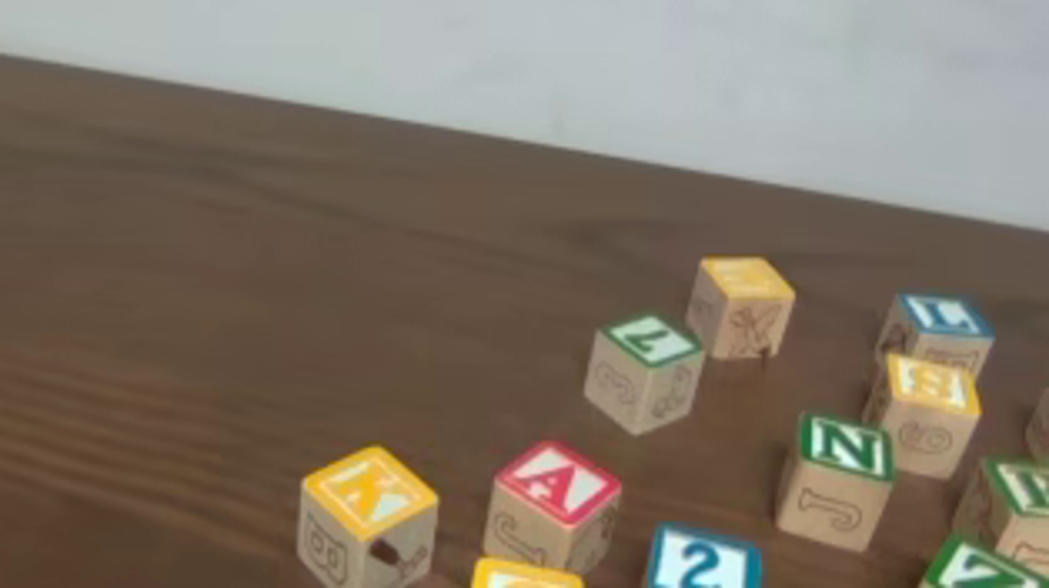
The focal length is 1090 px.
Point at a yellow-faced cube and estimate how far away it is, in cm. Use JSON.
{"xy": [739, 309], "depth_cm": 43.3}
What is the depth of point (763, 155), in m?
0.597
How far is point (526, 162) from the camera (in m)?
0.600
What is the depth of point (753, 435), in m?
0.404
